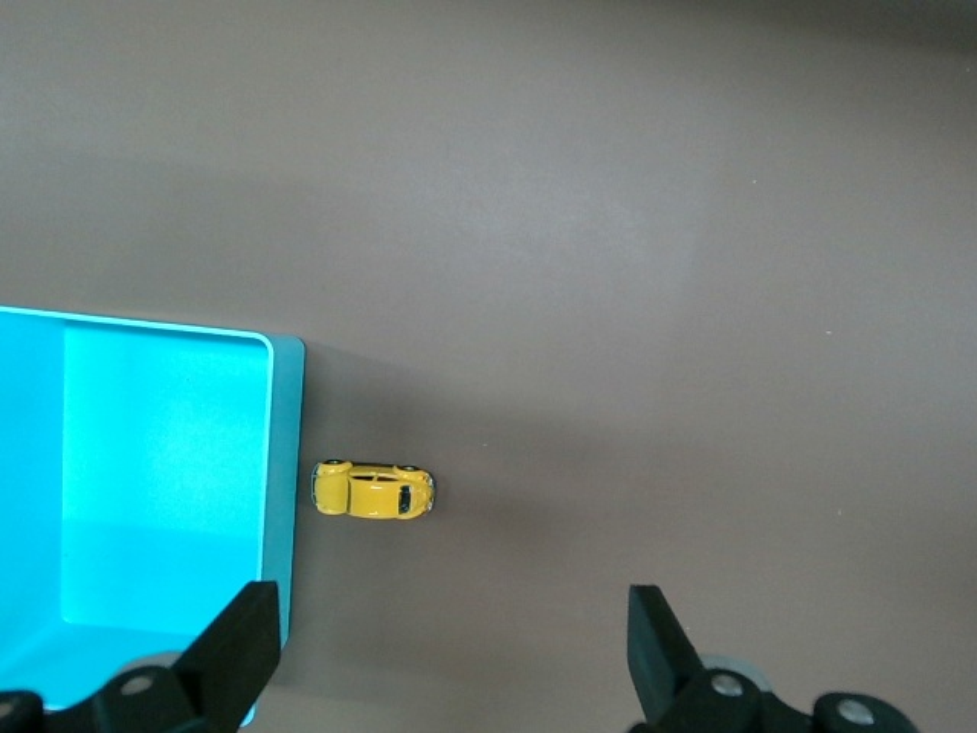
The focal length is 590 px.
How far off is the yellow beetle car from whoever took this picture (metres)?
Around 0.524 metres

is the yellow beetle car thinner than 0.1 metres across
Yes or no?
Yes

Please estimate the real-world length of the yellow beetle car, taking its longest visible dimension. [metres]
Around 0.109 metres

